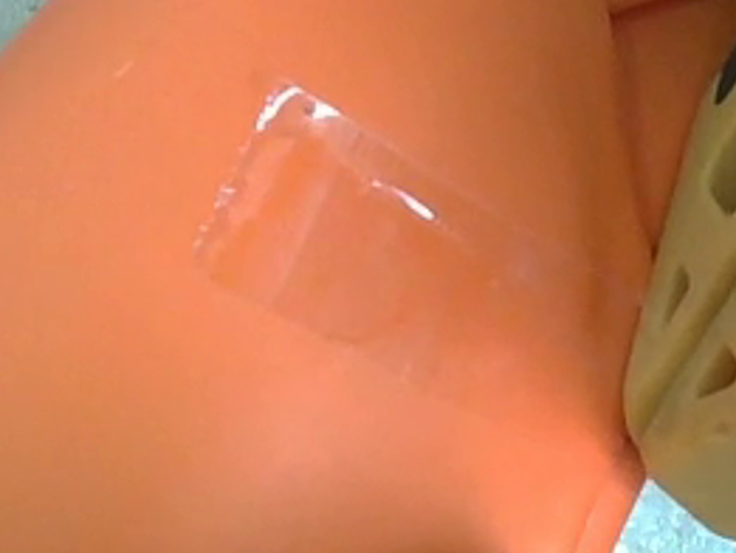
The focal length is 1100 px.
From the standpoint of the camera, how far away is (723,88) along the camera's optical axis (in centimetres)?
10.9

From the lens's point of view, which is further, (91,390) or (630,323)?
(630,323)

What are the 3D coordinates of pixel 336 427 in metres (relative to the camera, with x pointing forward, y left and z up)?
(0.089, 0.002, -0.012)

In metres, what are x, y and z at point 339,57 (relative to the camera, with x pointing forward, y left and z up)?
(0.093, 0.002, 0.018)

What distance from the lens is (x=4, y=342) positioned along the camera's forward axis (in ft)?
0.268

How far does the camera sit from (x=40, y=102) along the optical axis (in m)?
0.087

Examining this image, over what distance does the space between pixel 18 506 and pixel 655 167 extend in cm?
6.7

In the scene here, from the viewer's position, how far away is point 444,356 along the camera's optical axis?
94 millimetres

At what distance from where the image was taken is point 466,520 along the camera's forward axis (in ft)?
0.305

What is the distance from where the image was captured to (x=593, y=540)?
0.100 metres

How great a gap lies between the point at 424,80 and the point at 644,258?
0.030m

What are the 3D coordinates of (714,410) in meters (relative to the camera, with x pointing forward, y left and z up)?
(0.090, -0.029, -0.011)

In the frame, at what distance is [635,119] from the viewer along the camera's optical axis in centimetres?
11.1

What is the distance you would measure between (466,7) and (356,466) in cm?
4.2

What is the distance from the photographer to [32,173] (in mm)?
85

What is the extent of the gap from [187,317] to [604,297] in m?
0.041

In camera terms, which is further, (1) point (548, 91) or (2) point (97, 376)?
(1) point (548, 91)

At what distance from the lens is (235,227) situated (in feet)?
0.288
